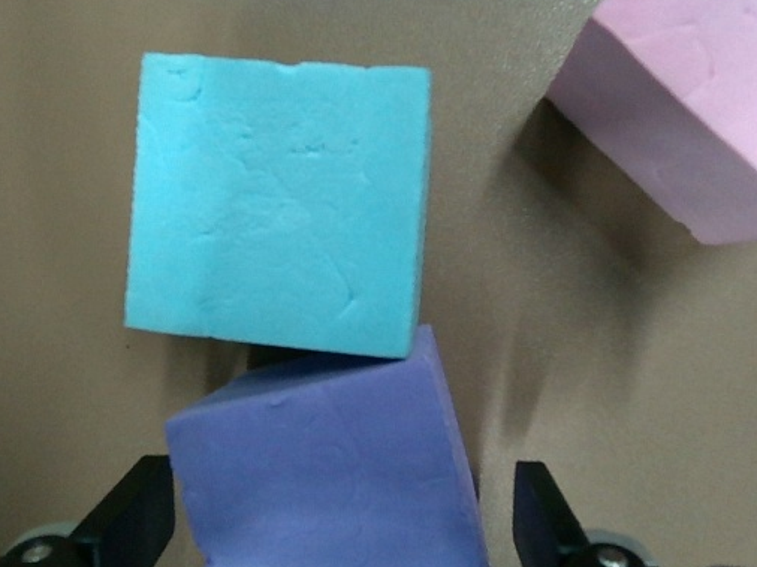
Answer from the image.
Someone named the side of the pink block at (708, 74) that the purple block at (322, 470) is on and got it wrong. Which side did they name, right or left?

right

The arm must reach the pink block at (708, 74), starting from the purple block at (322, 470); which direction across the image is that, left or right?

right

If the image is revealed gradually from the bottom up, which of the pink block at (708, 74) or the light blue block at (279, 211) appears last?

the pink block

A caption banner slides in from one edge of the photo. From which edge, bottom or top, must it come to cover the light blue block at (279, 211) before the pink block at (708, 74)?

bottom

